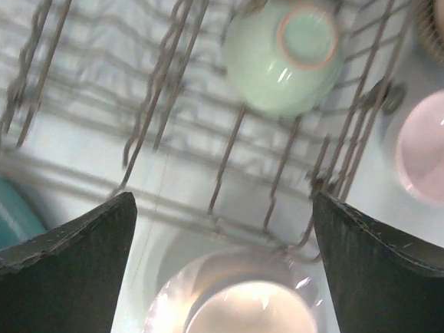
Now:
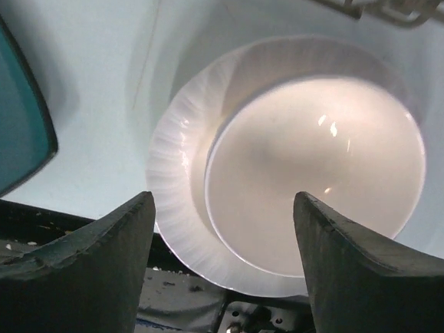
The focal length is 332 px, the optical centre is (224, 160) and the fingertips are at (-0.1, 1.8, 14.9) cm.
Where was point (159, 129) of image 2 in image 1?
[151, 307]
